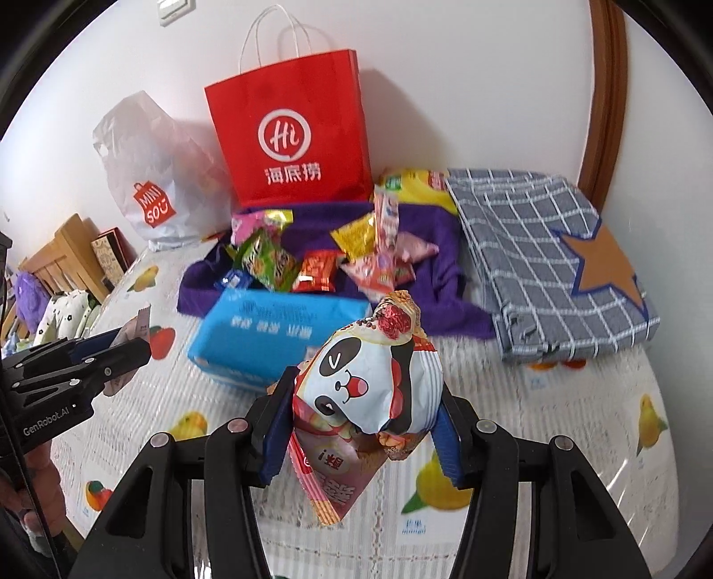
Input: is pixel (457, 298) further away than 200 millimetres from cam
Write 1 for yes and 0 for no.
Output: 1
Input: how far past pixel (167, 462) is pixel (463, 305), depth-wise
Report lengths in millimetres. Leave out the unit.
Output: 192
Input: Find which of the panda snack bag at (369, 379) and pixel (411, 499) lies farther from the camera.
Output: pixel (411, 499)
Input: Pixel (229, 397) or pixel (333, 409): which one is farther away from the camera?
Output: pixel (229, 397)
